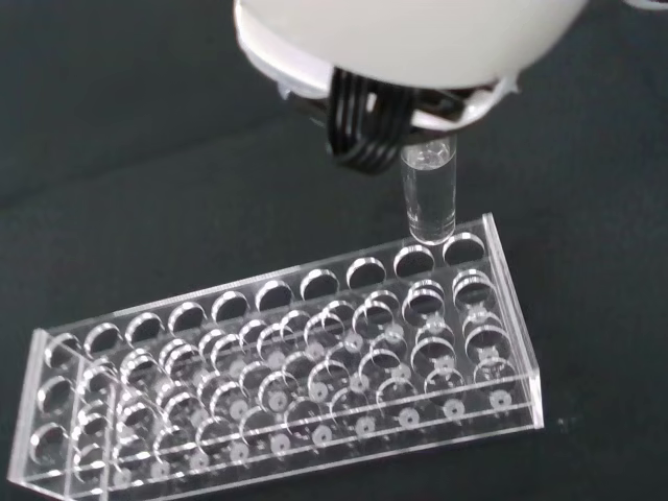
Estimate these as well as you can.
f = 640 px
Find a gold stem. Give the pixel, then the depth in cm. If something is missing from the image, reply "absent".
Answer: absent
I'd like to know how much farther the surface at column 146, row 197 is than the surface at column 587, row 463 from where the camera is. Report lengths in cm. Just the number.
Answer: 17.6
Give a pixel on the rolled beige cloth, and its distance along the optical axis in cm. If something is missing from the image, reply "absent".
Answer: absent
